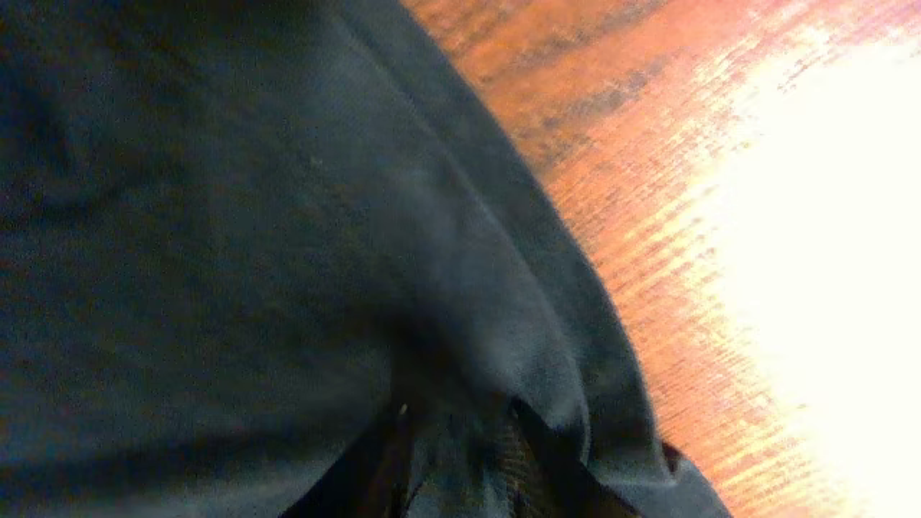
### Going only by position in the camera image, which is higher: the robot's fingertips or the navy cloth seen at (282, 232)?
In the camera image, the navy cloth seen at (282, 232) appears higher than the robot's fingertips.

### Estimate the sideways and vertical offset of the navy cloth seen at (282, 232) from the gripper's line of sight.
That's 0.034 m left and 0.038 m up.

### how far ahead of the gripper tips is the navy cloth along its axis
About 0.013 m.

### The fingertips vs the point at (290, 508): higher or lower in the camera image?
In the camera image, the fingertips appear higher than the point at (290, 508).

